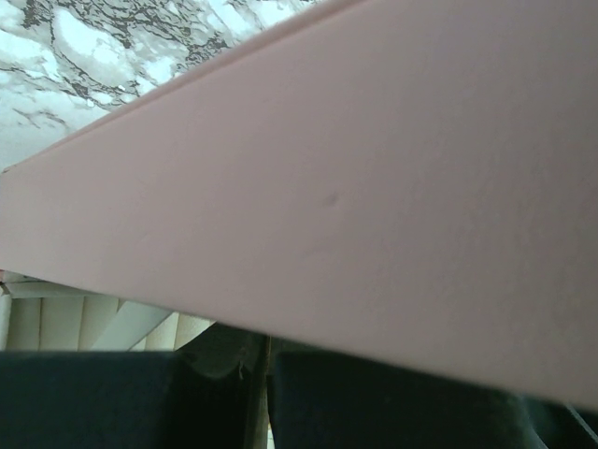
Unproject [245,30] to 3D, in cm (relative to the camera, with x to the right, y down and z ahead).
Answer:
(-3.3, -11.8, 24.5)

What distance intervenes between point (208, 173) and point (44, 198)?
77 millimetres

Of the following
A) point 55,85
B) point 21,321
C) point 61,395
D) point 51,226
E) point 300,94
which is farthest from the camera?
point 55,85

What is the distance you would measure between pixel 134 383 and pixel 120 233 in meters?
0.063

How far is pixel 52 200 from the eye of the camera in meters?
0.115

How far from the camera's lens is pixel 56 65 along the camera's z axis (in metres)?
0.179

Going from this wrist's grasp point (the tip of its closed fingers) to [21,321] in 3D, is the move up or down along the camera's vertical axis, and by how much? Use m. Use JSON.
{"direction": "down", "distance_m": 0.019}

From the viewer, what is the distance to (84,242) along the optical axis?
0.098 m

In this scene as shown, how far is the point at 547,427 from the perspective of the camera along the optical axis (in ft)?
0.575

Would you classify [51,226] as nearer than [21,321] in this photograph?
Yes

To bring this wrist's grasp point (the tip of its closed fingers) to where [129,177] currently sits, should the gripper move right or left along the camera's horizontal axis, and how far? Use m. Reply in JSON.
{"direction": "left", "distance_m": 0.028}

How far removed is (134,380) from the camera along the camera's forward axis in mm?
32

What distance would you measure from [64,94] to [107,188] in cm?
12.1

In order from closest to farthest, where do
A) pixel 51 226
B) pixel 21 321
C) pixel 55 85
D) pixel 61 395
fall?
pixel 61 395 → pixel 51 226 → pixel 21 321 → pixel 55 85

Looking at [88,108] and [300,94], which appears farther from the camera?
[88,108]

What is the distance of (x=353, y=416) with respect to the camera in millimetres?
31

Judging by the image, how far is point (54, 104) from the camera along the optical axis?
0.594 feet

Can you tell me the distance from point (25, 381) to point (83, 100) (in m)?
0.191

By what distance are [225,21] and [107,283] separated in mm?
198

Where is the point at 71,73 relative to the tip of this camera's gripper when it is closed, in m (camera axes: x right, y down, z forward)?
(-0.096, -0.090, 0.035)

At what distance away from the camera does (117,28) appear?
7.67 inches

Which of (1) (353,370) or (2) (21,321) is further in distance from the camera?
(2) (21,321)

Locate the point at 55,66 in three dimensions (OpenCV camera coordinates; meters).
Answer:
(-0.109, -0.071, 0.179)

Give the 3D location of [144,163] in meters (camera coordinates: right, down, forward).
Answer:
(-0.032, -0.013, 0.084)

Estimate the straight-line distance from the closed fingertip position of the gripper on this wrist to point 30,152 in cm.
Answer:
12.6

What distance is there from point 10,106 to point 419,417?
202 millimetres

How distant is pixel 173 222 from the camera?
76 millimetres
